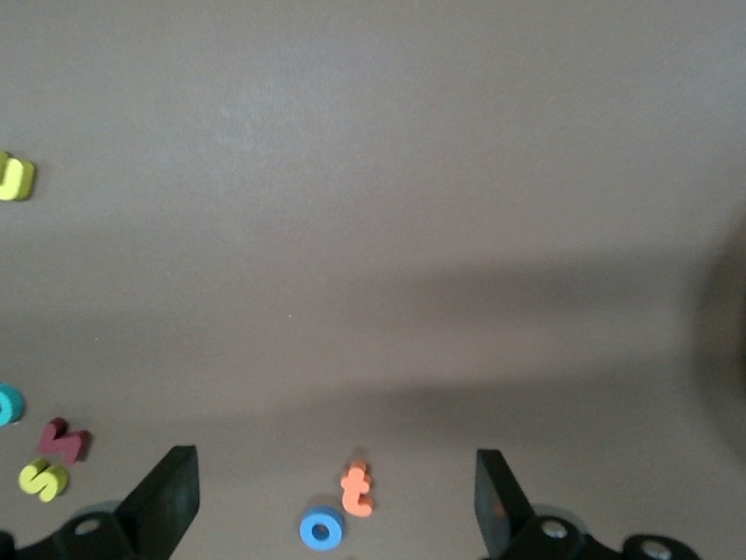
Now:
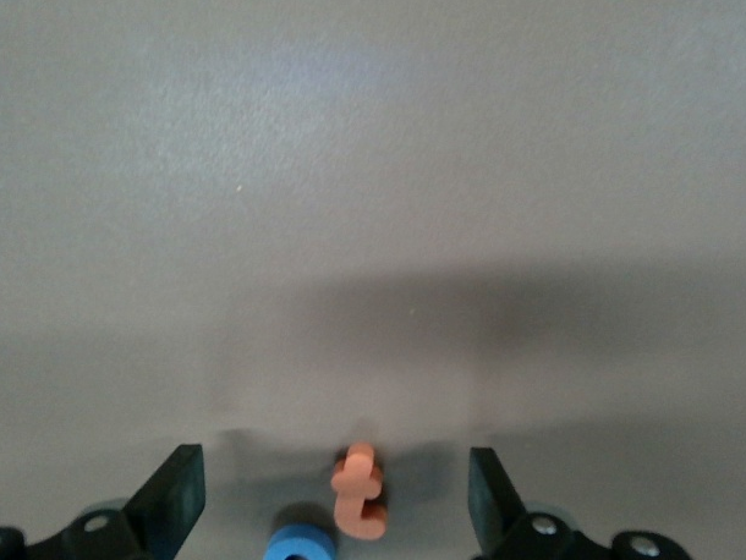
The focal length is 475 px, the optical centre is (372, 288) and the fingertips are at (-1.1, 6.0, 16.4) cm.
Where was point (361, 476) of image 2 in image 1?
[358, 480]
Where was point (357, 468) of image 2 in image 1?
[356, 476]
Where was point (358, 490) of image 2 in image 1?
[356, 488]
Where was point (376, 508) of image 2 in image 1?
[366, 498]
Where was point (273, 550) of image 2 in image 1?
[305, 520]
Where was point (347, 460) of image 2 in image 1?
[350, 471]
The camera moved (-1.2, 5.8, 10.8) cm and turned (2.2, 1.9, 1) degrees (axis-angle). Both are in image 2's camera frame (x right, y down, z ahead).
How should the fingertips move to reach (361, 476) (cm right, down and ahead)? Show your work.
Match in image 1: (358, 480)
Lens distortion: small, but the parallax is too slight for a reliable depth
Depth ≈ 15.6 cm
Right of the camera = (x - centre x) · depth / focal length = (361 - 372) · 15.6 / 475 = -0.4 cm
Down from the camera = (y - centre y) · depth / focal length = (476 - 288) · 15.6 / 475 = 6.2 cm
Offset = (right, down, depth) - fingertips = (-0.4, 6.2, 15.6) - (-1.1, 6.0, 16.4) = (0.7, 0.2, -0.8) cm
Is that point where the fingertips would close? yes
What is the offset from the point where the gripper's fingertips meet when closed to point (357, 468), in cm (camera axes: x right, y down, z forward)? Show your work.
Match in image 1: (356, 476)
Lens distortion: small, but the parallax is too slight for a reliable depth
Depth ≈ 15.6 cm
Right of the camera = (x - centre x) · depth / focal length = (357 - 372) · 15.6 / 475 = -0.5 cm
Down from the camera = (y - centre y) · depth / focal length = (468 - 288) · 15.6 / 475 = 5.9 cm
Offset = (right, down, depth) - fingertips = (-0.5, 5.9, 15.6) - (-1.1, 6.0, 16.4) = (0.6, -0.1, -0.8) cm
Is that point where the fingertips would close? yes
